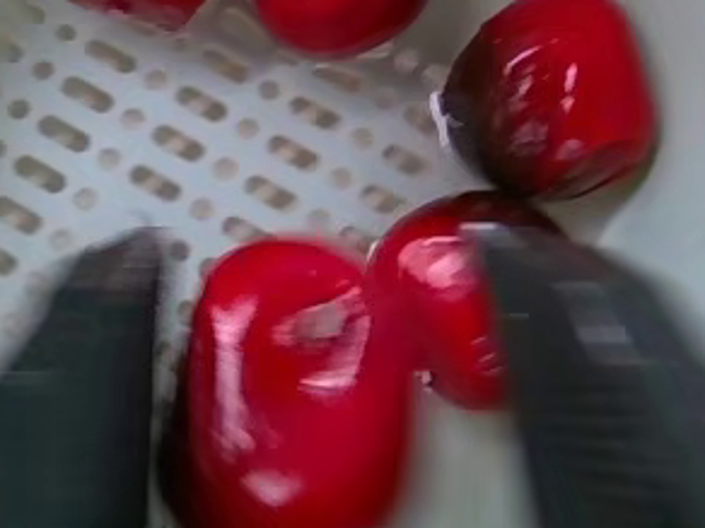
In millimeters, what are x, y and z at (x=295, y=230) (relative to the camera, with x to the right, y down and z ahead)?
(-10, -6, 163)

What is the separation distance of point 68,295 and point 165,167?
8.3cm

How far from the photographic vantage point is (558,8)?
5.67 inches

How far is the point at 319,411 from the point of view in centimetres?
8.3

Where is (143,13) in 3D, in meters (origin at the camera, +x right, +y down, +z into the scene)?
(-0.034, -0.041, 0.150)

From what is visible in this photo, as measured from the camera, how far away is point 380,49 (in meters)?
0.164

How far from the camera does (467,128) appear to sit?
0.151m

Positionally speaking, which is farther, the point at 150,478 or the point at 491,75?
the point at 491,75

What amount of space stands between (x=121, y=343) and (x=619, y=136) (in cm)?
9.1

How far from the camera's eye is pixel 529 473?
0.265 feet

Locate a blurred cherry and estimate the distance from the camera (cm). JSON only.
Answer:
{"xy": [288, 408], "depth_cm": 8.2}

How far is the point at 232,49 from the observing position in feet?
0.537

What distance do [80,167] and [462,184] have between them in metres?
0.066

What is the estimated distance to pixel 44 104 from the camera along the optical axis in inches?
6.31

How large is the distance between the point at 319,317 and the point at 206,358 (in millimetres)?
11

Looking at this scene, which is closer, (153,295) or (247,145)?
(153,295)

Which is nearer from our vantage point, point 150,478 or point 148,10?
point 150,478

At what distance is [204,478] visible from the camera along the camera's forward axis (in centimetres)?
8.2
